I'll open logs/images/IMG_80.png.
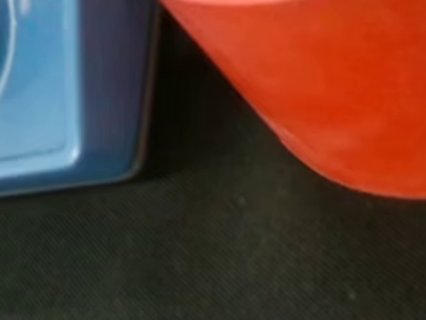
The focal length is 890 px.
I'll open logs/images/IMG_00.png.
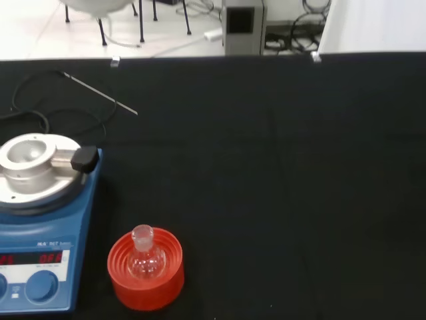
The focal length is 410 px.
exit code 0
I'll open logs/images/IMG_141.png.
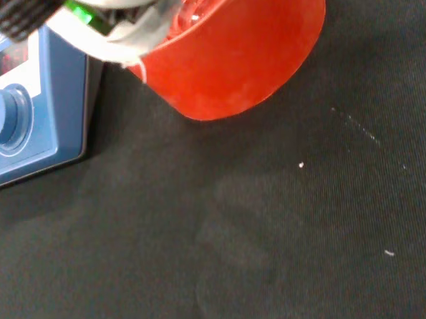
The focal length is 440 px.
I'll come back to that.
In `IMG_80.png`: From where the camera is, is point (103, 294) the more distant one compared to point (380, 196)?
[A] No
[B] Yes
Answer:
[B] Yes
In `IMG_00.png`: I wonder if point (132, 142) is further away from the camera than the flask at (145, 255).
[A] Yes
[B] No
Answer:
[A] Yes
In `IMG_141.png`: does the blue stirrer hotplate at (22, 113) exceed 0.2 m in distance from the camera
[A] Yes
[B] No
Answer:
[A] Yes
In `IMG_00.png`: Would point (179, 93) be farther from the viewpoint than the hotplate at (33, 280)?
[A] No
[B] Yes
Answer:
[B] Yes
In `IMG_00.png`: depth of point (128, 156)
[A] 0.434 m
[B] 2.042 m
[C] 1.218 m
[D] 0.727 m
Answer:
[D] 0.727 m
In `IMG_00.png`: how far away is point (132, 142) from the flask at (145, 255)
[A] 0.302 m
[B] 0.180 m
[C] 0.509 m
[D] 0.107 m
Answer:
[A] 0.302 m
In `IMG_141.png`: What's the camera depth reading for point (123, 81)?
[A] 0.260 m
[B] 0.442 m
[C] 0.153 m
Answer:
[A] 0.260 m
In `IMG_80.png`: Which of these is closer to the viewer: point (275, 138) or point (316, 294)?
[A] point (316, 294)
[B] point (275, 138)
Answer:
[A] point (316, 294)
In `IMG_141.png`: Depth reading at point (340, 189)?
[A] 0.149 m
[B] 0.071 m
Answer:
[A] 0.149 m
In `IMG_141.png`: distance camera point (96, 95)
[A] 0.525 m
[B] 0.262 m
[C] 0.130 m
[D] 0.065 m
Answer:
[B] 0.262 m
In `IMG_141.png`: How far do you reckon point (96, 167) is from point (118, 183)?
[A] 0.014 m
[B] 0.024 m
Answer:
[B] 0.024 m
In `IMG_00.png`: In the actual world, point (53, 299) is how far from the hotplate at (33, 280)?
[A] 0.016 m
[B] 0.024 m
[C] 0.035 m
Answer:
[C] 0.035 m
